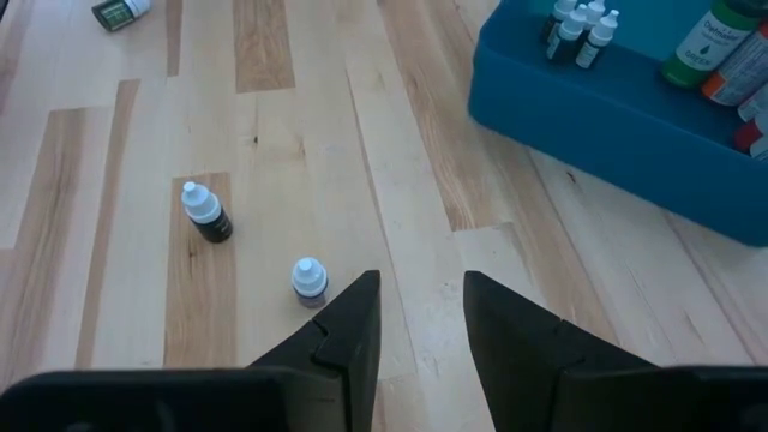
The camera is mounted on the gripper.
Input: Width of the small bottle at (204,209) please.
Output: The small bottle at (204,209): about 0.7 inches.
